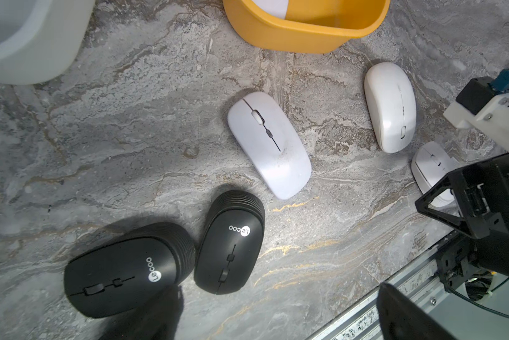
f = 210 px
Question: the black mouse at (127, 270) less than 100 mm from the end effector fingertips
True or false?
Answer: False

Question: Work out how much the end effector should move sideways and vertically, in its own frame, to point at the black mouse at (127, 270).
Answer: Left by 122 mm / down by 47 mm

